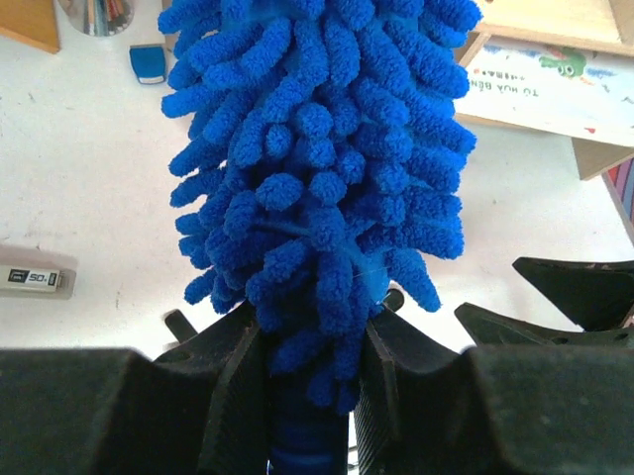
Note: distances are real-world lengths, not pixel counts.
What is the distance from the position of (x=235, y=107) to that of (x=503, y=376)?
0.091 metres

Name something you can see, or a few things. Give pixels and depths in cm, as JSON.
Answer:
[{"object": "bookshelf", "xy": [555, 20], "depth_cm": 33.0}, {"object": "duster", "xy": [317, 168], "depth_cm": 9.7}]

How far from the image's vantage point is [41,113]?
480 mm

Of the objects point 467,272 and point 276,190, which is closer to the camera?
point 276,190

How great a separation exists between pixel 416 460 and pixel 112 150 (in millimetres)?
523

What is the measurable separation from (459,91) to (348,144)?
3.2 centimetres

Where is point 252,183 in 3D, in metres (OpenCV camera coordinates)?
(-0.017, -0.014, 0.104)

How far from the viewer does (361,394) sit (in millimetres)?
101

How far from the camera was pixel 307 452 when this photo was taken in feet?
0.357

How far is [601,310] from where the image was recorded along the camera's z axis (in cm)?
32.0

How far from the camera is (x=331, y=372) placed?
104 millimetres

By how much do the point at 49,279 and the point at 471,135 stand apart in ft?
1.440

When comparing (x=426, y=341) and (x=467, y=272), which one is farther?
(x=467, y=272)

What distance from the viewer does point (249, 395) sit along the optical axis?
74 mm

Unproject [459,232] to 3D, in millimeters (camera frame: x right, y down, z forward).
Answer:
(38, -1, 103)

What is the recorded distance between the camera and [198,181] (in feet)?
0.385

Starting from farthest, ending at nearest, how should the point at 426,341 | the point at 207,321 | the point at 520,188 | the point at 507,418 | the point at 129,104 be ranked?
the point at 520,188 > the point at 129,104 > the point at 207,321 > the point at 426,341 > the point at 507,418

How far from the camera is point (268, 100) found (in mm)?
95
